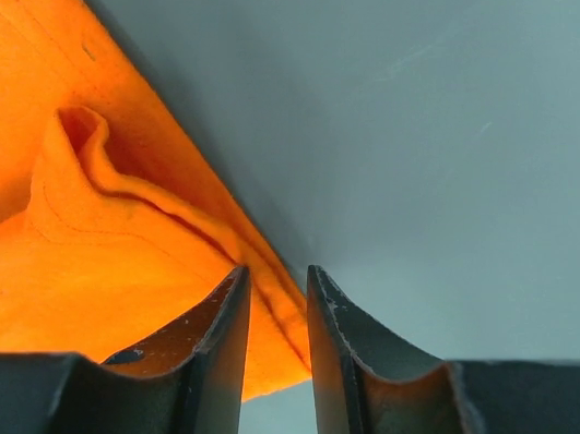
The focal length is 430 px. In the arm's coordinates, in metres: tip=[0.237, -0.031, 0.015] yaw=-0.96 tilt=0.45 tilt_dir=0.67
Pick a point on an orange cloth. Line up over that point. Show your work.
Orange cloth: pixel (127, 230)
Where the gripper would land: (277, 275)
Error right in the picture ≈ -0.047 m
Error up in the picture ≈ 0.020 m
Picture right, in the arm's axes = (cos(yaw), sin(yaw)) = (cos(-0.96), sin(-0.96)) = (0.574, -0.819)
Picture up, in the arm's axes = (-sin(yaw), cos(yaw)) = (0.819, 0.574)
Move = error right × picture right + error up × picture up = -0.047 × (0.574, -0.819) + 0.020 × (0.819, 0.574) = (-0.011, 0.050) m
Goal = tip + move = (0.237, -0.031) + (-0.011, 0.050) = (0.226, 0.019) m
Distance to move = √((-0.011)² + 0.050²) = 0.051 m
Lined up before the move (within 0.02 m)? 0.051 ≥ 0.02, so no
